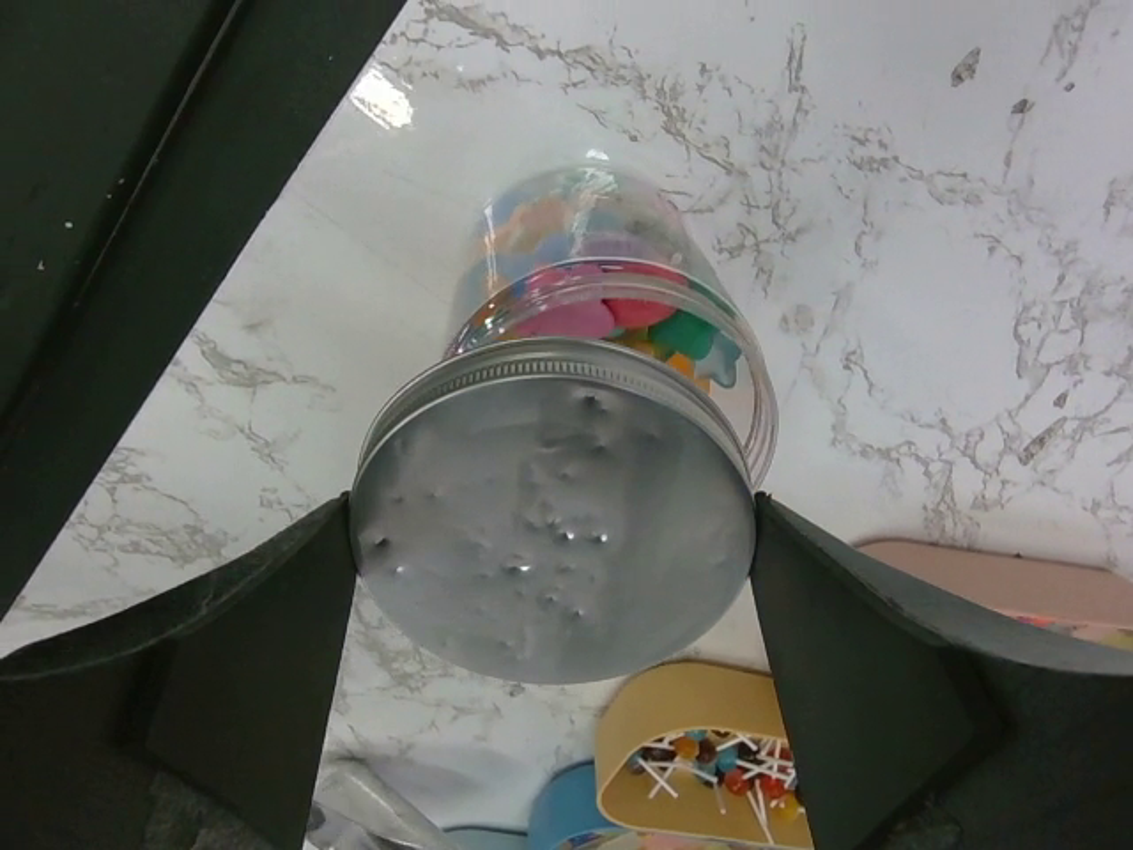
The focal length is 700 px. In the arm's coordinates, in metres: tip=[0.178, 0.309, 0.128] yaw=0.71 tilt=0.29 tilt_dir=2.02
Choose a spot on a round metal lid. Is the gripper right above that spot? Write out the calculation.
Round metal lid: pixel (553, 521)
Going straight down, the gripper lands at: (554, 523)
Offset right in the picture ≈ -0.001 m
Offset up in the picture ≈ 0.008 m
Picture right, in the arm's axes = (cos(yaw), sin(yaw)) = (cos(0.71), sin(0.71)) = (0.758, 0.652)
Picture up, in the arm's axes = (-sin(yaw), cos(yaw)) = (-0.652, 0.758)
Move = offset right * picture right + offset up * picture up = -0.001 * (0.758, 0.652) + 0.008 * (-0.652, 0.758) = (-0.006, 0.005) m
New position = tip + move = (0.178, 0.309) + (-0.006, 0.005) = (0.172, 0.314) m
Length of the move = sqrt((-0.006)^2 + 0.005^2) = 0.008 m
Lined up (within 0.02 m)? 0.008 < 0.02, so yes
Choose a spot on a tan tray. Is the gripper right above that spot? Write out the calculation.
Tan tray: pixel (685, 695)
Going straight down, the gripper lands at: (554, 523)
Offset right in the picture ≈ 0.071 m
Offset up in the picture ≈ -0.203 m
Picture right, in the arm's axes = (cos(yaw), sin(yaw)) = (cos(0.71), sin(0.71)) = (0.758, 0.652)
Picture up, in the arm's axes = (-sin(yaw), cos(yaw)) = (-0.652, 0.758)
Move = offset right * picture right + offset up * picture up = 0.071 * (0.758, 0.652) + (-0.203) * (-0.652, 0.758) = (0.186, -0.108) m
New position = tip + move = (0.178, 0.309) + (0.186, -0.108) = (0.364, 0.201) m
Length of the move = sqrt(0.186^2 + (-0.108)^2) = 0.215 m
Lined up (within 0.02 m)? 0.215 >= 0.02, so no
